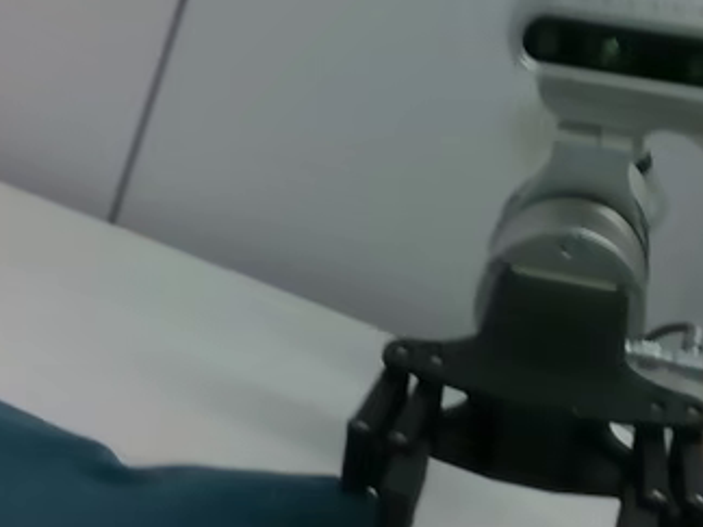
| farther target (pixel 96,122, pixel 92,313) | pixel 96,122 |
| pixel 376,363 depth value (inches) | 32.3 |
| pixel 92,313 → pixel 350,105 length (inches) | 10.5 |
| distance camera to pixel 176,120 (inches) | 36.5 |
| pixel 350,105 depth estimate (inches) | 35.7 |
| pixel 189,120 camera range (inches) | 36.4 |
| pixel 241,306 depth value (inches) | 33.0 |
